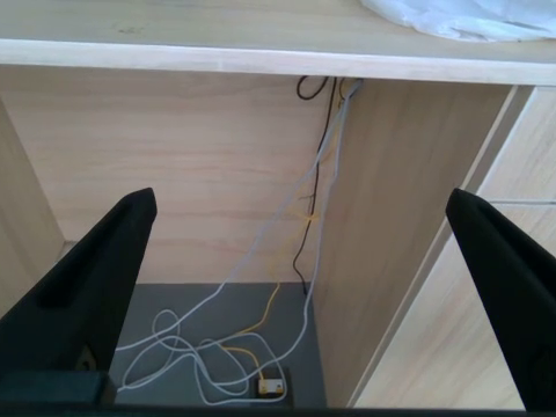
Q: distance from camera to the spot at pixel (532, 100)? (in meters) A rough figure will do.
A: 0.35
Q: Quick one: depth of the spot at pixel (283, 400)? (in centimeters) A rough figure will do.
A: 104
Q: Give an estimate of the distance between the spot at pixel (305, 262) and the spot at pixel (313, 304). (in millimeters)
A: 140
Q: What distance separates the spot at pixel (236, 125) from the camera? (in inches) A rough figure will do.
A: 35
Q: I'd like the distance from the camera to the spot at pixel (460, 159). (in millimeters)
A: 438
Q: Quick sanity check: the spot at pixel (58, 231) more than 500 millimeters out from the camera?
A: Yes.
